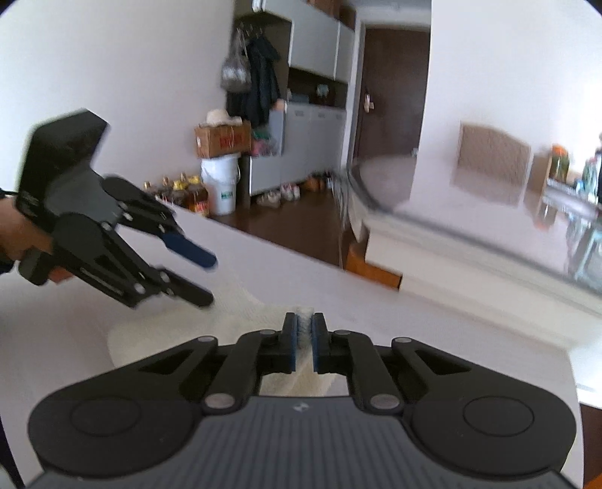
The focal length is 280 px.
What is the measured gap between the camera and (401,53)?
247.6cm

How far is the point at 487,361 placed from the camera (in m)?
0.21

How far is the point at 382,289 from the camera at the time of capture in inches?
12.30

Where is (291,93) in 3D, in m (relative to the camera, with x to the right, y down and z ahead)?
(-0.086, -1.586, 2.402)

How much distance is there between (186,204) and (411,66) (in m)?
2.84

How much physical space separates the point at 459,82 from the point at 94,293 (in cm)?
183.5

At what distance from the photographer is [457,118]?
129.6 centimetres

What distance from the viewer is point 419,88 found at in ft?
8.36

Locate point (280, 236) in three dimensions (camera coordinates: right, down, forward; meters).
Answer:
(-0.134, -0.128, 1.891)

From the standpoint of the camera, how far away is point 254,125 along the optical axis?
2179 millimetres

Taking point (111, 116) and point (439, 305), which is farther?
point (111, 116)

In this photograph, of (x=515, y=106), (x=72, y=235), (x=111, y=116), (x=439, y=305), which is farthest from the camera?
(x=111, y=116)

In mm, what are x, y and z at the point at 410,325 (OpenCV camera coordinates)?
(111, 70, 259)

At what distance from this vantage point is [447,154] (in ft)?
4.67

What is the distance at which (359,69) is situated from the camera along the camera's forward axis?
9.110ft

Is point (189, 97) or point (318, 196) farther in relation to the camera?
point (318, 196)

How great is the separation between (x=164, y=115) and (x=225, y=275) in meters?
1.92

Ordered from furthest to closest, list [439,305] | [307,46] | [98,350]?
[307,46] > [439,305] > [98,350]

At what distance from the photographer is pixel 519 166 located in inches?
41.91

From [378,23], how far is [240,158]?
2.47m

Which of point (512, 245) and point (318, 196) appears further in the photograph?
point (318, 196)

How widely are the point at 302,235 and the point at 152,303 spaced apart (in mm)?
1718

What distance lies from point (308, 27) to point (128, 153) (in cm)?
195.2
